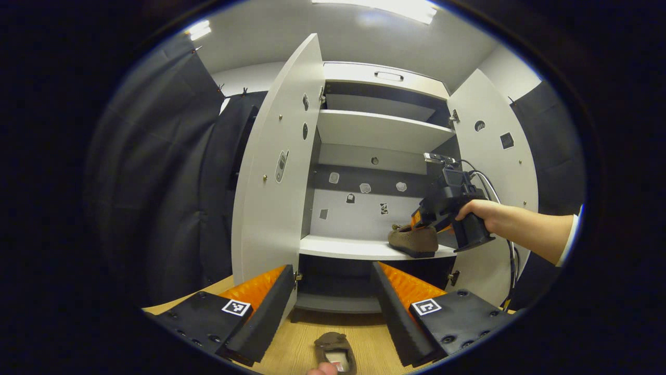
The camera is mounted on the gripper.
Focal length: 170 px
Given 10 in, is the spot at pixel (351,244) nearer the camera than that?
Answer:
no
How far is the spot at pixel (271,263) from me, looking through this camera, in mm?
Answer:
Approximately 221 mm.
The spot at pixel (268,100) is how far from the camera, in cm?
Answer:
Roughly 18.2 cm.
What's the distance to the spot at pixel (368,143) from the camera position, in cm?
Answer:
Approximately 64.7 cm.
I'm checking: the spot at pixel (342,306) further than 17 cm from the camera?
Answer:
yes
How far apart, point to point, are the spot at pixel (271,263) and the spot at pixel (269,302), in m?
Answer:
Best guess: 0.154 m.
